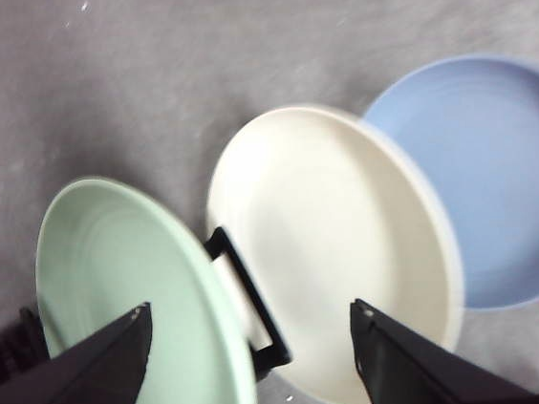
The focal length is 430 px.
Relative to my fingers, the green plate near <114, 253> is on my left.
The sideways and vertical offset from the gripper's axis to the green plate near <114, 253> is 8.7 cm to the left and 4.0 cm down.
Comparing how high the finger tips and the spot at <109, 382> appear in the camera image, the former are higher.
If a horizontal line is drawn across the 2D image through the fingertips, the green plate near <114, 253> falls above it.
